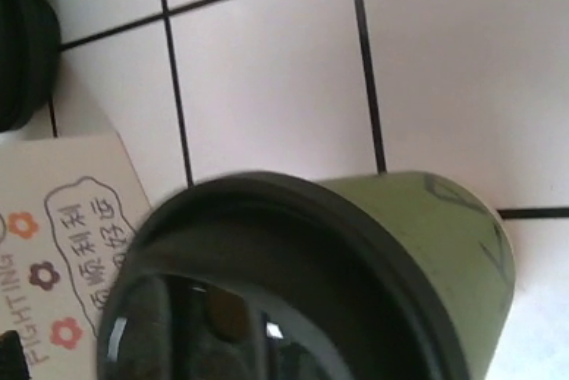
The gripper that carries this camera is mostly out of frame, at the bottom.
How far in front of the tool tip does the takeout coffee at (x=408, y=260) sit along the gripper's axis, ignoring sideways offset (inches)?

0.8

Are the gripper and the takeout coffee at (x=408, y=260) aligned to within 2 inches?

yep

